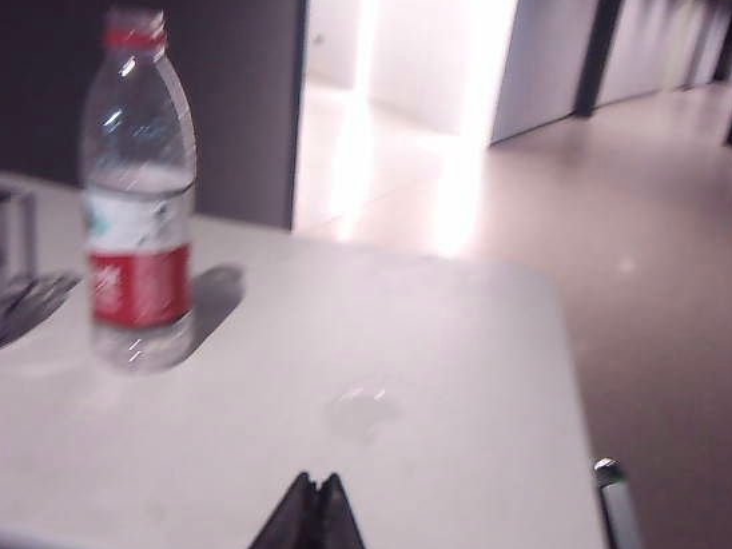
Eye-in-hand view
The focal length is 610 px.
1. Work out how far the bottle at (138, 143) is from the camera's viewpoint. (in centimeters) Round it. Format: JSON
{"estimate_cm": 36}
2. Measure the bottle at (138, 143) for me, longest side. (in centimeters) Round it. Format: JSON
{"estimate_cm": 23}
